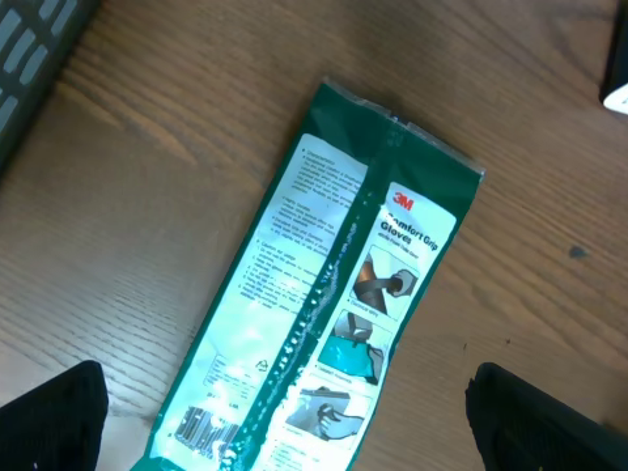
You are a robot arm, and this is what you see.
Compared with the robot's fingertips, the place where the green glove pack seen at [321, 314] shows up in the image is higher.
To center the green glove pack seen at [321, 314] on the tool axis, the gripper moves 2.5 cm to the right and 9.8 cm down.
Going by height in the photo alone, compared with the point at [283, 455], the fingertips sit higher.
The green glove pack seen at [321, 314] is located 18.8 cm from the end effector's fingertips.
